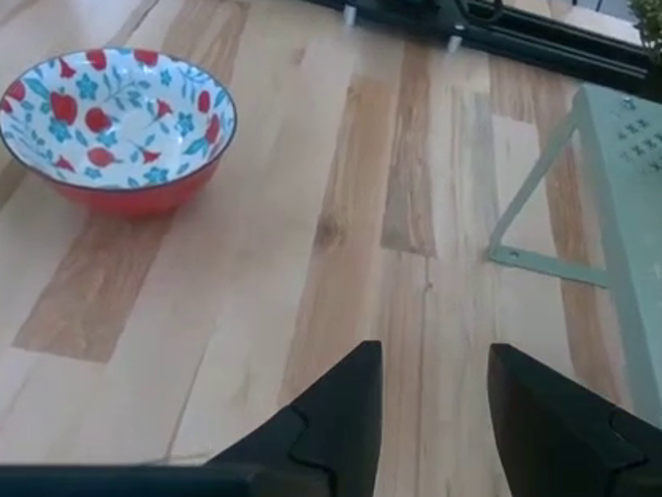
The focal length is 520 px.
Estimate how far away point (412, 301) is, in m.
0.325
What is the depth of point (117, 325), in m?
0.270
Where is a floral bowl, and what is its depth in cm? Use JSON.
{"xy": [116, 114], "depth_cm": 32.7}
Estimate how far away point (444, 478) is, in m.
0.264
